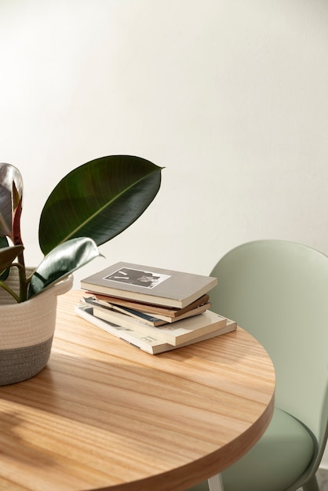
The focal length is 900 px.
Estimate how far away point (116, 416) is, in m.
1.227
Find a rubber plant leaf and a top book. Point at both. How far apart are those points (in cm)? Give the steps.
Rubber plant leaf: pixel (98, 199), depth ≈ 134.8 cm
Top book: pixel (150, 284), depth ≈ 151.6 cm
Offset across the image ≈ 15.4 cm
Depth offset = 151.6 - 134.8 = 16.8 cm
Total distance = √(offset across the image² + depth offset²) = √(15.4² + 16.8²) = 22.8 cm
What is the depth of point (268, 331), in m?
1.838
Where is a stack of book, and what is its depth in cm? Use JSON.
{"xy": [152, 306], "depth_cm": 148.0}
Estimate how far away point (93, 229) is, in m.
1.348
